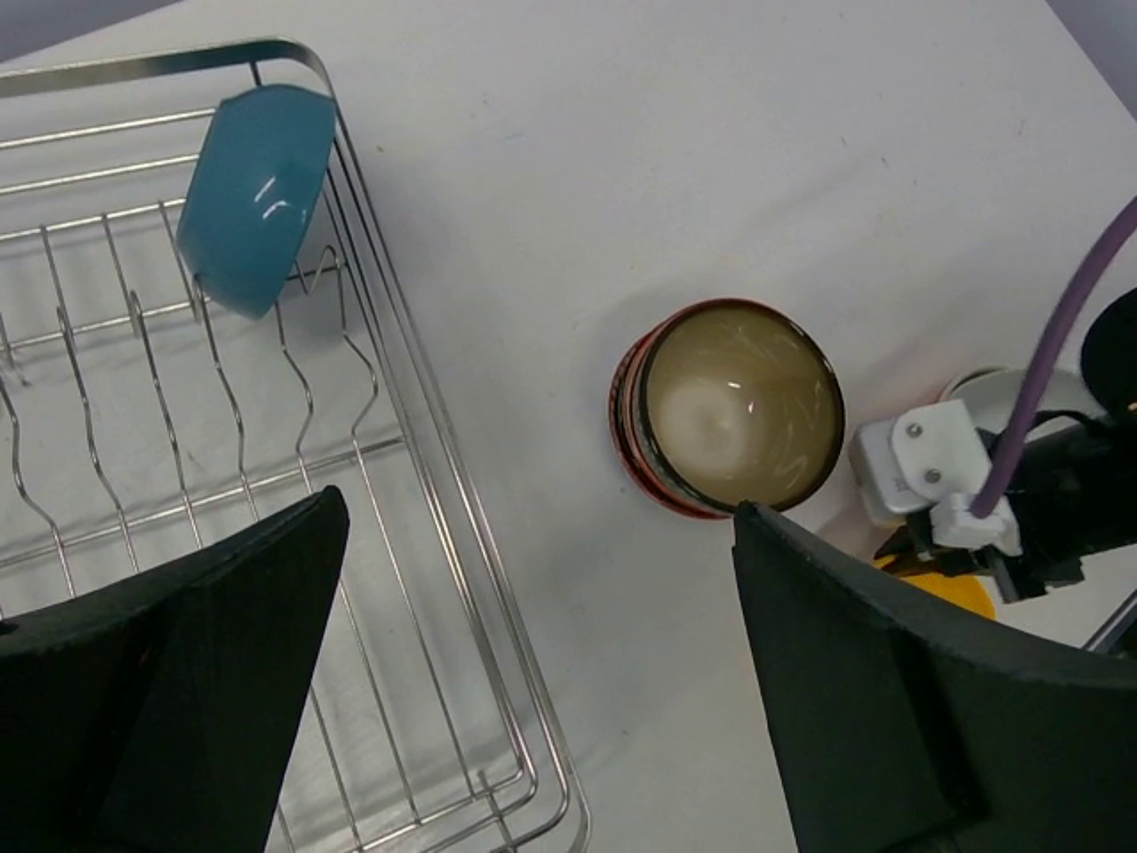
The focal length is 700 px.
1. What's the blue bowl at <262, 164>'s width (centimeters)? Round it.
5 centimeters
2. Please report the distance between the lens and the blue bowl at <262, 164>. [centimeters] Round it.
30 centimeters
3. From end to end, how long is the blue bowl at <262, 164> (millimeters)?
103 millimeters
